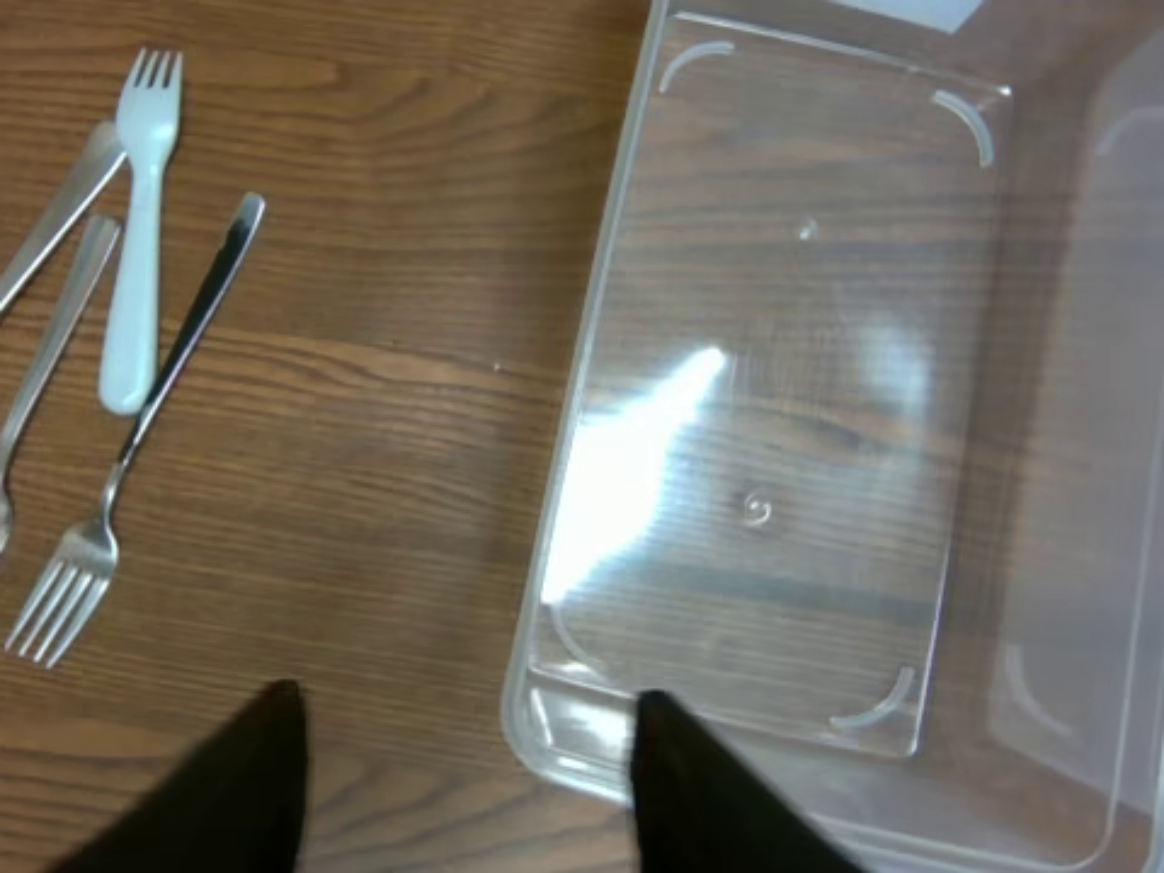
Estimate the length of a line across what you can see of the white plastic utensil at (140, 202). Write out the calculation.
Physical size ≈ 15.7 cm
Edges: (123, 413), (153, 51)
Apparent size = √((153 − 123)² + (413 − 51)²) = 363 px
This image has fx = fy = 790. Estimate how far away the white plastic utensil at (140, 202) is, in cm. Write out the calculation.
Distance = focal length × physical size / apparent size = 790 × 15.7 / 363 = 34.2 cm
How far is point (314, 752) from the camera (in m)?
0.300
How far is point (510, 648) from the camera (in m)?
0.307
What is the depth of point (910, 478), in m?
0.319
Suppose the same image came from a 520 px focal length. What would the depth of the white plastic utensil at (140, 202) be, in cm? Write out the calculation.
Distance = focal length × physical size / apparent size = 520 × 15.7 / 363 = 22.5 cm
